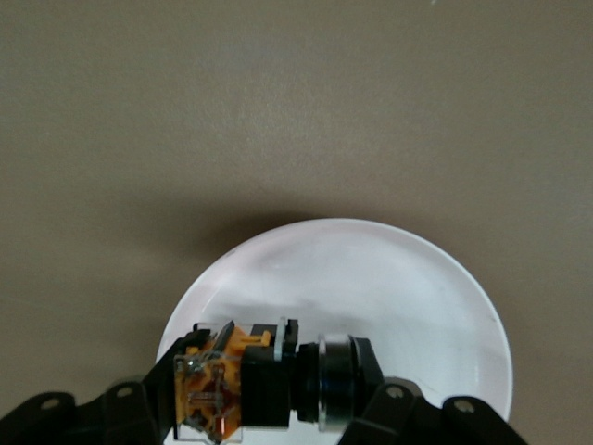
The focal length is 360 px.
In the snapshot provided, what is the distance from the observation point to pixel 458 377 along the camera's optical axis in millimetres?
199

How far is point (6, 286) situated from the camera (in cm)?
19.1

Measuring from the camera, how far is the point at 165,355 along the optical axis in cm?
13.7

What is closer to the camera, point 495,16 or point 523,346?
point 495,16

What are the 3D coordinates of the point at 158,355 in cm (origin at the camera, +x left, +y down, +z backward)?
(6.9, 6.5, -17.5)

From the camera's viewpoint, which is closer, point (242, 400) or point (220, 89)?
point (242, 400)

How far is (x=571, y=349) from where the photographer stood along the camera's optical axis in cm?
20.2

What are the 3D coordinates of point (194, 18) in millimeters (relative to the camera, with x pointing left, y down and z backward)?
(52, -101, -175)

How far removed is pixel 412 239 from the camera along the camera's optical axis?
0.173 meters

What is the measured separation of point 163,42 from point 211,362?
15.2 cm

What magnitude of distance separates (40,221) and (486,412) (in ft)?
0.706

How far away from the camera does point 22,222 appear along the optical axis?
0.613 ft

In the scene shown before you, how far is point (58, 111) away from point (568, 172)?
10.50 inches

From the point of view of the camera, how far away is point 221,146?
0.184 meters

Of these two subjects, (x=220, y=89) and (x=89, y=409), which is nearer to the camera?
(x=89, y=409)

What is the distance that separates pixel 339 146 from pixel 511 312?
133mm

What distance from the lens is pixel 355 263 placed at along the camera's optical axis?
19.0 cm

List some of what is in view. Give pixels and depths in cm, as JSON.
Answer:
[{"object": "pale pink plate", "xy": [371, 278], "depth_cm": 19.1}, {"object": "orange switch", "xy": [250, 375], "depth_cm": 12.4}]
